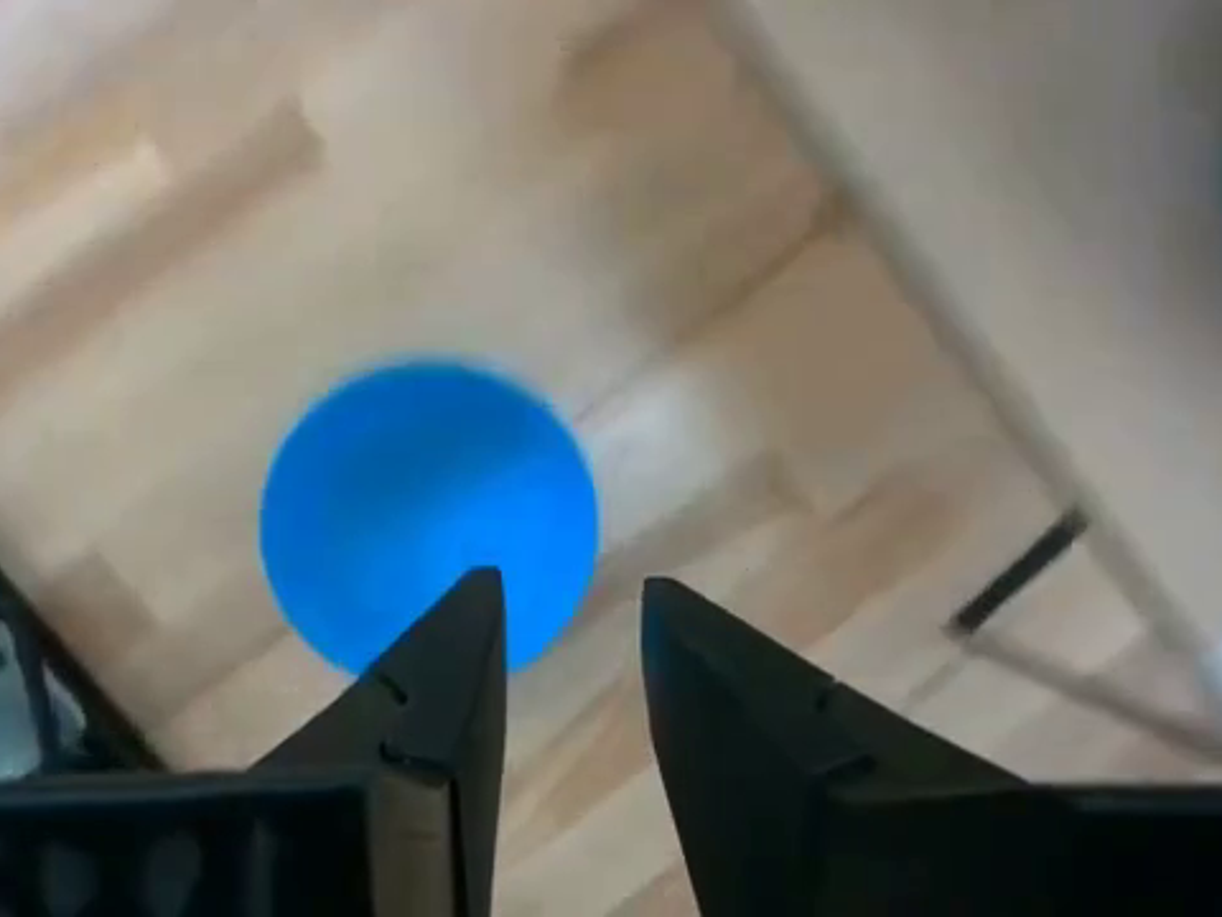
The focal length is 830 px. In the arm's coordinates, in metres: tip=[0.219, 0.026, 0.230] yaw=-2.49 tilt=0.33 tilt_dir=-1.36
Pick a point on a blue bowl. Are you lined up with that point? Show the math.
Blue bowl: at (431, 480)
Where the gripper would land: (453, 489)
Gap right in the picture ≈ -0.009 m
Gap up in the picture ≈ 0.003 m
Picture right, in the arm's axes = (cos(yaw), sin(yaw)) = (cos(-2.49), sin(-2.49)) = (-0.795, -0.606)
Picture up, in the arm's axes = (-sin(yaw), cos(yaw)) = (0.606, -0.795)
Move = gap right × picture right + gap up × picture up = -0.009 × (-0.795, -0.606) + 0.003 × (0.606, -0.795) = (0.009, 0.003) m
New position = tip + move = (0.219, 0.026) + (0.009, 0.003) = (0.228, 0.029) m
Distance to move = √(0.009² + 0.003²) = 0.009 m
Lined up (within 0.02 m)? 0.009 < 0.02, so yes
